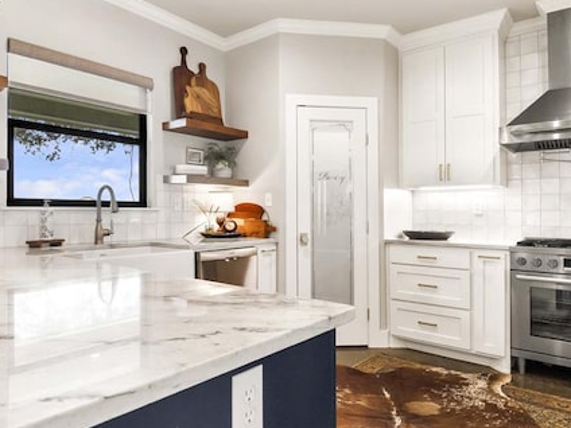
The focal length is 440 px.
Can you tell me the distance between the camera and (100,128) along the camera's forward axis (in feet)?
10.7

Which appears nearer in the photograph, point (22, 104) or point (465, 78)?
point (22, 104)

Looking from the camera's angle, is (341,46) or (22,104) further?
(341,46)

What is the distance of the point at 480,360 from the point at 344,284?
1150mm

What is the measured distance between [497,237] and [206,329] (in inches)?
144

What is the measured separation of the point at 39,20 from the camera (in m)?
2.77

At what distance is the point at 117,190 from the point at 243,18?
1.77 meters

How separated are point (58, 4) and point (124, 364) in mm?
3073

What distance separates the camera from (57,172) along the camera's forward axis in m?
3.01

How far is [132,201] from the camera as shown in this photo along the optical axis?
3.45 metres

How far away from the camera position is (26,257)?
2.04 m

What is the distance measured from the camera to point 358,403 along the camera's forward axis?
2695 mm

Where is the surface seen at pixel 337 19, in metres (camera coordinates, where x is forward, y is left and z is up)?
(3.74, -0.43, 1.64)

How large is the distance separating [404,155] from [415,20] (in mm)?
1145

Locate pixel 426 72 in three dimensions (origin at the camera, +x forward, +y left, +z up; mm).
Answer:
(3969, -1237, 1259)

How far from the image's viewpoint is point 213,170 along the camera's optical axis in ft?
13.0

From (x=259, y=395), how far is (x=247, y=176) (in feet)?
10.8

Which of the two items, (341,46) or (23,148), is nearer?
(23,148)

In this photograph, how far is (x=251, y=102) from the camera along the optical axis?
13.1 ft

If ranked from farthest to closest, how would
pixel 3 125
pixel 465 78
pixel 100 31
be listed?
pixel 465 78 → pixel 100 31 → pixel 3 125

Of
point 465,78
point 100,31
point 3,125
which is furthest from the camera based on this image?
point 465,78

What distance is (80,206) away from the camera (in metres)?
3.08

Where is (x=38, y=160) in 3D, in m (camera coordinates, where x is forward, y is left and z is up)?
(2.91, 1.67, 0.36)
